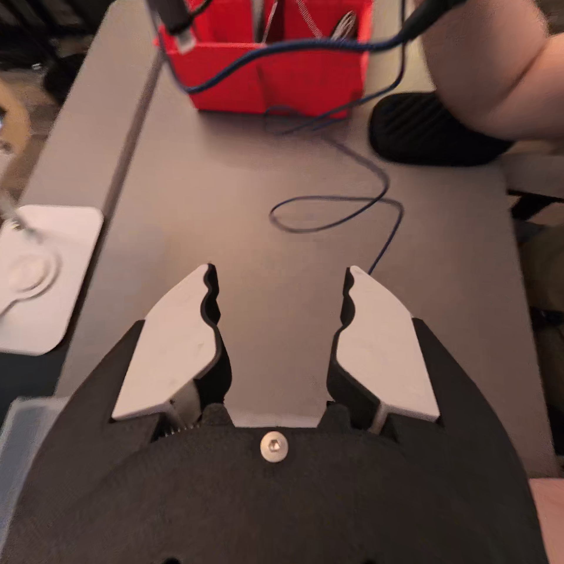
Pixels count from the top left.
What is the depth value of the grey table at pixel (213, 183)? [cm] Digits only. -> 37.7
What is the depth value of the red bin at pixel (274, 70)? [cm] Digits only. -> 33.0
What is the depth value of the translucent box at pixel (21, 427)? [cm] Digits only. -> 20.5
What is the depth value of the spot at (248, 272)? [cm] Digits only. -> 32.9
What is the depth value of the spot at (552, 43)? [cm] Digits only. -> 25.8
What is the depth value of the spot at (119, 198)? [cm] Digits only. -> 38.4
